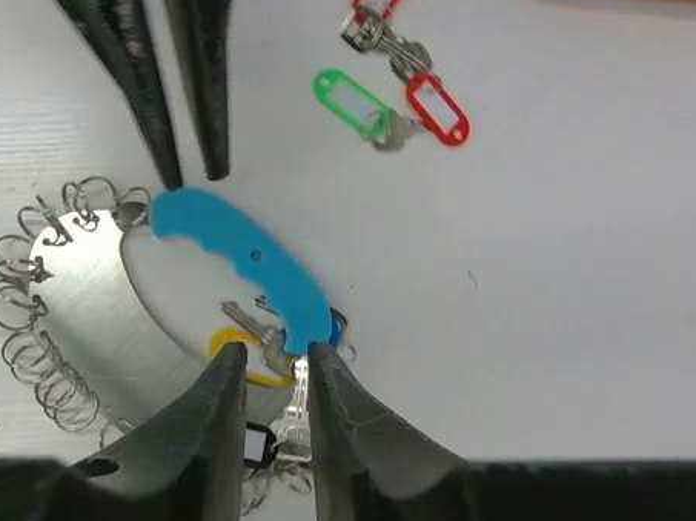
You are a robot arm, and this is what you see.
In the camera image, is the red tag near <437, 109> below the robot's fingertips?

No

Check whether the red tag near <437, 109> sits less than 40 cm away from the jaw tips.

Yes

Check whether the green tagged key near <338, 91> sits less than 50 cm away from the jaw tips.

Yes

